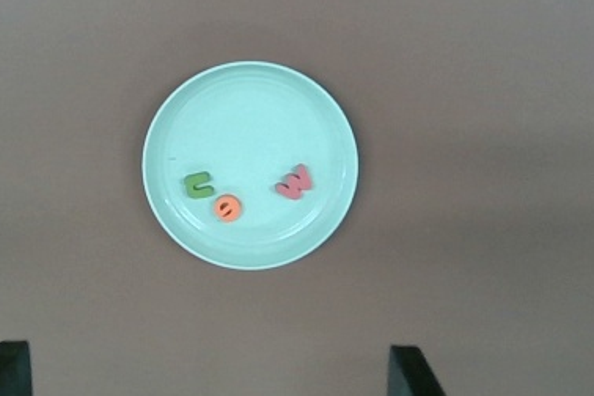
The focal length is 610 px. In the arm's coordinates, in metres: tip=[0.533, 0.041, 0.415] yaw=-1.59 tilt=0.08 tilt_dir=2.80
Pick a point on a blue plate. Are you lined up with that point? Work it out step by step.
Blue plate: pixel (242, 123)
Where the gripper would land: (250, 118)
Offset right in the picture ~ -0.007 m
Offset up in the picture ~ -0.005 m
Picture right, in the arm's axes = (cos(yaw), sin(yaw)) = (cos(-1.59), sin(-1.59)) = (-0.019, -1.000)
Picture up, in the arm's axes = (-sin(yaw), cos(yaw)) = (1.000, -0.019)
Move = offset right * picture right + offset up * picture up = -0.007 * (-0.019, -1.000) + (-0.005) * (1.000, -0.019) = (-0.005, 0.007) m
New position = tip + move = (0.533, 0.041) + (-0.005, 0.007) = (0.528, 0.048) m
Length of the move = sqrt((-0.005)**2 + 0.007**2) = 0.009 m
Lined up (within 0.02 m)? 0.009 < 0.02, so yes
